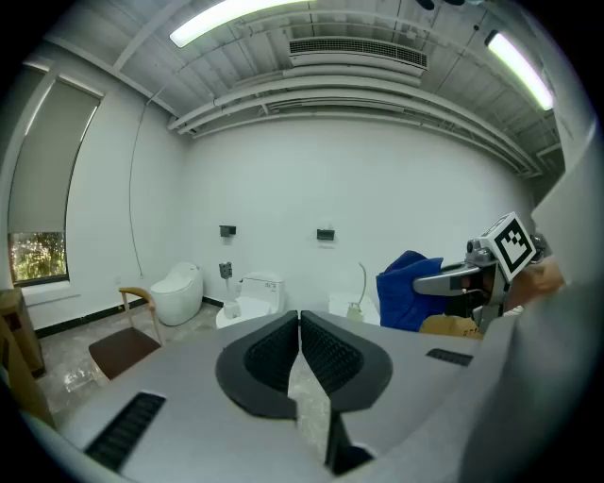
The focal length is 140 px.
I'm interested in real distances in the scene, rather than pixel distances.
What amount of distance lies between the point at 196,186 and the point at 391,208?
2454mm

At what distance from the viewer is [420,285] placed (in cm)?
17.1

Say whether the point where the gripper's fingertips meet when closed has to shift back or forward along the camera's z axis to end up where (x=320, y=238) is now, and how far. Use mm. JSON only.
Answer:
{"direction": "forward", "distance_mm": 1271}

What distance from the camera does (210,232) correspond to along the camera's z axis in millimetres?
1662

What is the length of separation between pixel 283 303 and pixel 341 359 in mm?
1388

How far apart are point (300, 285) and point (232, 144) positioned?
1953 millimetres

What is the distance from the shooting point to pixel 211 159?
160.6 centimetres

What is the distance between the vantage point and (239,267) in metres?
1.61

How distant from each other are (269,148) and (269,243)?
1108 mm

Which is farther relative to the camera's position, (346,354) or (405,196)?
(405,196)

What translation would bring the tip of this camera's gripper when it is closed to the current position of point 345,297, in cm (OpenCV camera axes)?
(43.5, 48.3, 119.8)

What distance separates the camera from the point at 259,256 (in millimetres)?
1550

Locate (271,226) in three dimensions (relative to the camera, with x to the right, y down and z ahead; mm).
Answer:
(-314, -174, 1501)

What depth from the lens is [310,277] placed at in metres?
1.46

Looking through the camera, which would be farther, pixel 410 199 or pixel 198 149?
pixel 198 149

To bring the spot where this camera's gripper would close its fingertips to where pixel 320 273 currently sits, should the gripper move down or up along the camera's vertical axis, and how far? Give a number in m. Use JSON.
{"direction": "down", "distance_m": 0.257}

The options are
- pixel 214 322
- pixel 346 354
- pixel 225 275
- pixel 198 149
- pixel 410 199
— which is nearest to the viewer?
pixel 346 354

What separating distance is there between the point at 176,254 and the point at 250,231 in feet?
4.60

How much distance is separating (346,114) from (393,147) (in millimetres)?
627

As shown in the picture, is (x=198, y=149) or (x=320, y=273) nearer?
(x=320, y=273)

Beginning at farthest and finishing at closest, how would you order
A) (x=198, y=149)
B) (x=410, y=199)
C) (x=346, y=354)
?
(x=198, y=149)
(x=410, y=199)
(x=346, y=354)

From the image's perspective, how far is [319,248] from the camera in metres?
1.42

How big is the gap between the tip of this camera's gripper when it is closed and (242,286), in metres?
1.32

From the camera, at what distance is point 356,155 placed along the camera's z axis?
1288 mm

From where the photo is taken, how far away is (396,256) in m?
1.28

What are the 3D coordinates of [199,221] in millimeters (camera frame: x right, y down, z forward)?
(-1376, -298, 1692)

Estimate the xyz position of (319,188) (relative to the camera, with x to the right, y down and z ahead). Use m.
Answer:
(0.191, -0.558, 1.381)
